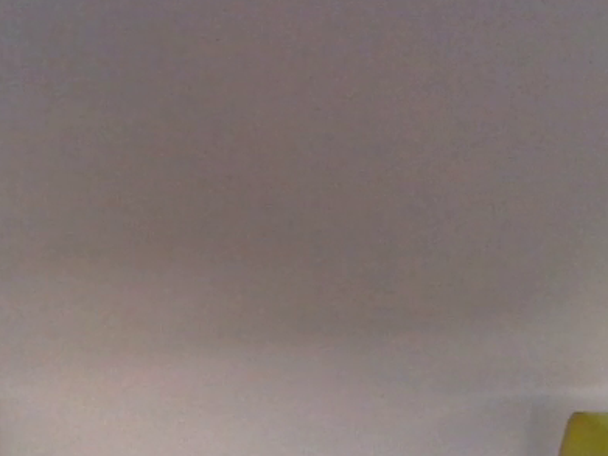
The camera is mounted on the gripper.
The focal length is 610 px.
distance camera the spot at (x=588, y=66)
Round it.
approximately 8 cm
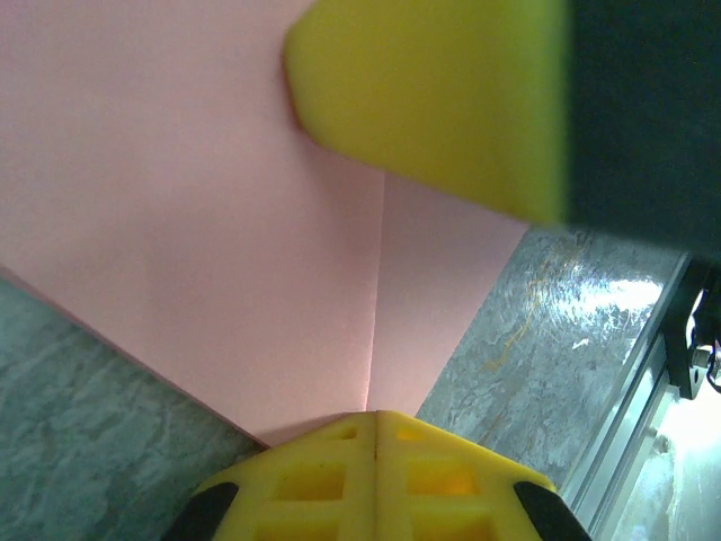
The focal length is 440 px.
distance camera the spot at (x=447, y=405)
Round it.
approximately 11 cm
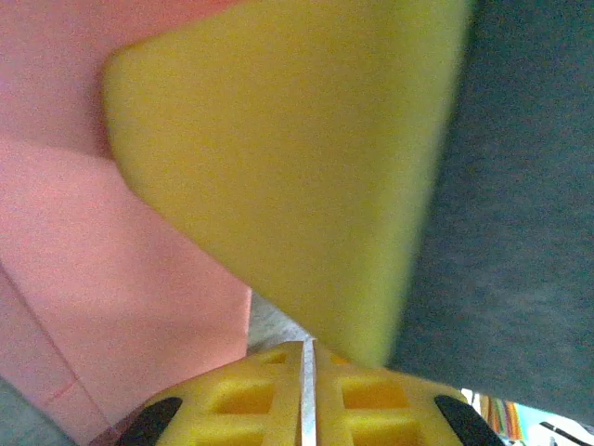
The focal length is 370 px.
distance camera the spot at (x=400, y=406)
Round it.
approximately 7 cm
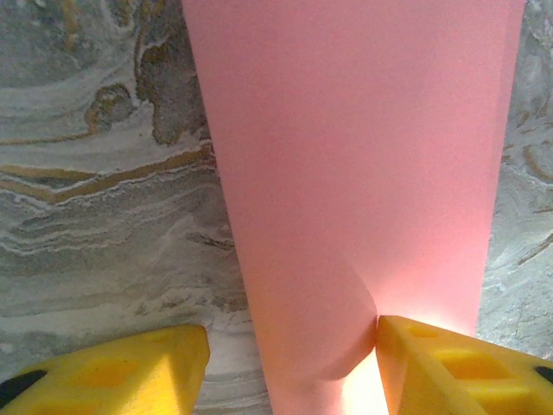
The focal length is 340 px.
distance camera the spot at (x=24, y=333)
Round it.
approximately 7 cm
